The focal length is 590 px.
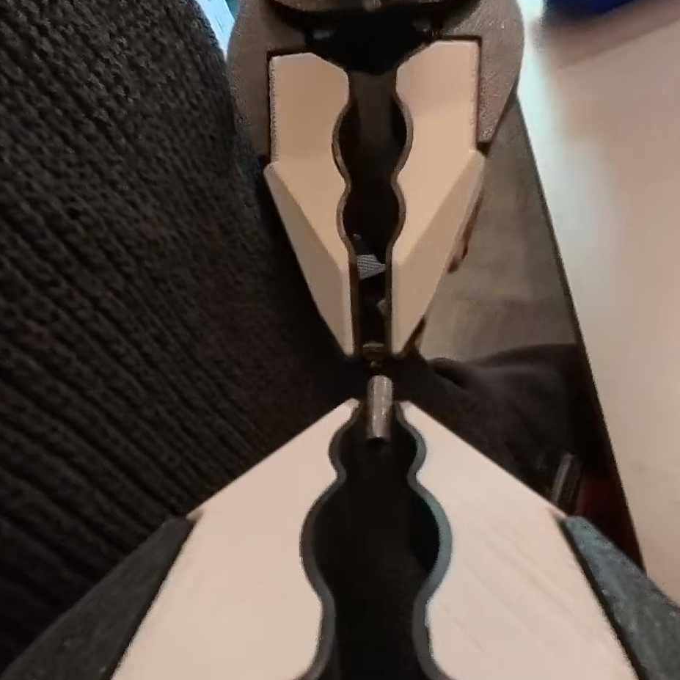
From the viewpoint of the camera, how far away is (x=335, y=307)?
0.560 feet

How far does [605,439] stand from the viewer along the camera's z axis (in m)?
0.17

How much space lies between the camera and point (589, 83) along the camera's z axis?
38.9cm

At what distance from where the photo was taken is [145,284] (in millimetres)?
137

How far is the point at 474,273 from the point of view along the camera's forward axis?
1.04 metres

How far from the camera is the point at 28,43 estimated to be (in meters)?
0.14

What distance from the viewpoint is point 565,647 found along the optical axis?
66 mm

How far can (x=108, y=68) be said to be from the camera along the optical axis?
0.513ft

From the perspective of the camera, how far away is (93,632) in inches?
2.85
